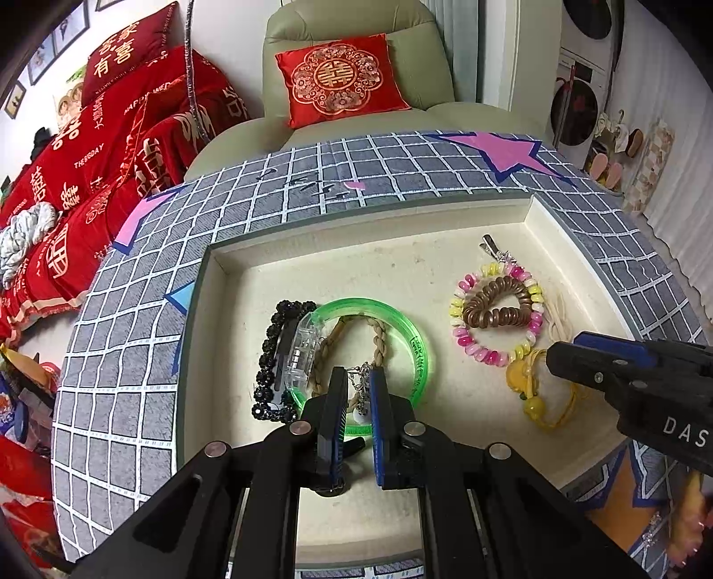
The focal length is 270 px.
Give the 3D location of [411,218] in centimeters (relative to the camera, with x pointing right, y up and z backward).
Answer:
(4.0, 6.8, -20.6)

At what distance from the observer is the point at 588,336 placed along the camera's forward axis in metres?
0.130

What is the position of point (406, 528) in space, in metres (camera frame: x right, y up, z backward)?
(0.024, -0.113, -0.104)

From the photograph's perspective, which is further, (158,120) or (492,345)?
(158,120)

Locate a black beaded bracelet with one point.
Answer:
(268, 356)

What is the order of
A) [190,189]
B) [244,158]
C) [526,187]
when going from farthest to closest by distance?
[244,158] → [190,189] → [526,187]

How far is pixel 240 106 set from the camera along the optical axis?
1019 mm

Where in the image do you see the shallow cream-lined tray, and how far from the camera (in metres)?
[579, 250], 0.165 metres

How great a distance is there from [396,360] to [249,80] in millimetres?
1630

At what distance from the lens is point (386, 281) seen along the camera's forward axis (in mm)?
194

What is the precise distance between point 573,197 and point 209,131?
1.134 m

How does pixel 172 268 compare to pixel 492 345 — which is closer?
pixel 492 345

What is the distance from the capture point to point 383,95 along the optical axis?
71.3 centimetres

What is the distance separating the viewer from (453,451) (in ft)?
0.221

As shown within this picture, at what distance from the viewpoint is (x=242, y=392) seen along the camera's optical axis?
0.502ft

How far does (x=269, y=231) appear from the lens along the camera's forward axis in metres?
0.194

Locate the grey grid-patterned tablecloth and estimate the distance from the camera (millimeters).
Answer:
(134, 356), 174 millimeters

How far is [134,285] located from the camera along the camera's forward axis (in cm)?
22.6

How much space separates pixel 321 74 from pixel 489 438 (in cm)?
102.3

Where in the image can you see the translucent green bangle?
[401, 321]

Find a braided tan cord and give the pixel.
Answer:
(379, 334)

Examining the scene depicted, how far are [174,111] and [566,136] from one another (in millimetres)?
2002

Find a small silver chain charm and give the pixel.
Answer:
[363, 388]
